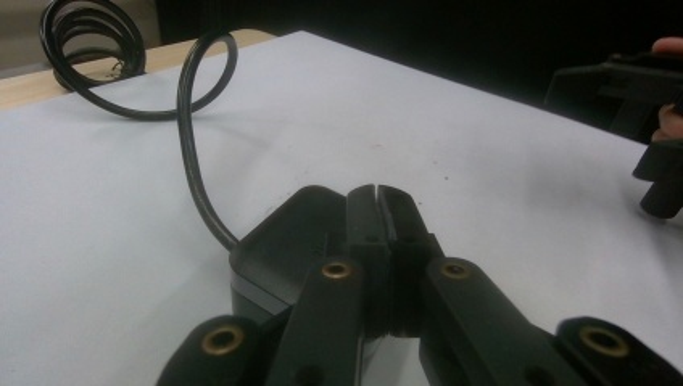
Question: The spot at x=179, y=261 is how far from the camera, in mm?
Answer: 183 mm

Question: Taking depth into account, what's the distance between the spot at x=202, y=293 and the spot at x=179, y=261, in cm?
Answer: 2.5 cm

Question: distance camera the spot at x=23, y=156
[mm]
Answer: 224 mm

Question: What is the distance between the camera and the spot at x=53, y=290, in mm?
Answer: 160 mm

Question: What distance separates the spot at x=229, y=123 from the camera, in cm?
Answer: 29.7 cm

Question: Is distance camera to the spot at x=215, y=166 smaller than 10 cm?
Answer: no

